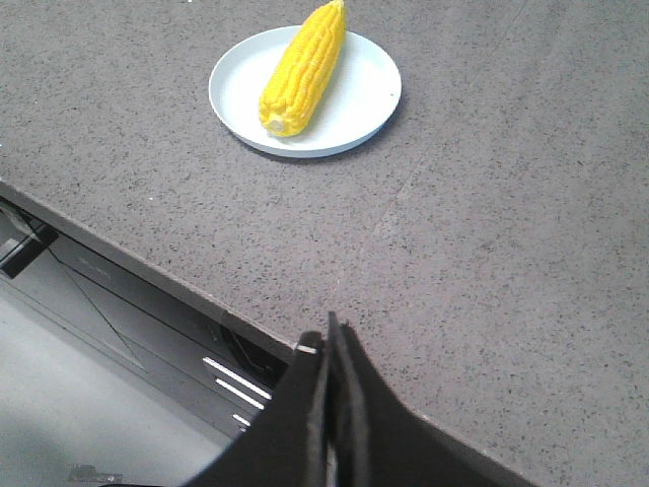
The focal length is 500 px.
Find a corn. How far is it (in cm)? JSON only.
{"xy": [291, 95], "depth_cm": 42.9}
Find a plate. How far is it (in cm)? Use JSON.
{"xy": [361, 95], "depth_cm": 49.7}
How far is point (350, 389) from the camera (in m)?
0.086
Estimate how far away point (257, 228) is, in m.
0.405
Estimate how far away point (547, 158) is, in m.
0.450
